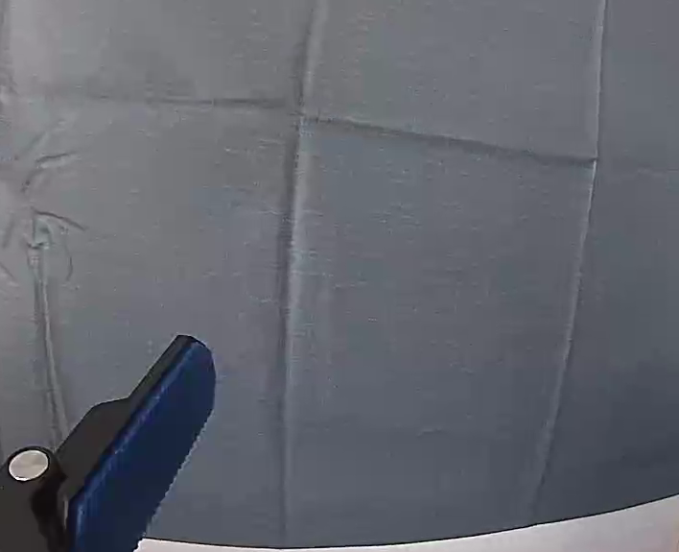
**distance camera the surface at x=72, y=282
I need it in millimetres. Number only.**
342

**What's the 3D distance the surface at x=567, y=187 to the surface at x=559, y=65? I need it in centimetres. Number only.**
8.4

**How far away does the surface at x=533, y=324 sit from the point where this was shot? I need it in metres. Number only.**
0.397

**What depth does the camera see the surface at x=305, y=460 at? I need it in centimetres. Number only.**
39.4

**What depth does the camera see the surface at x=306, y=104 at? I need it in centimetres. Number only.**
34.0

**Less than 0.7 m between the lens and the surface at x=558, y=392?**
Yes.

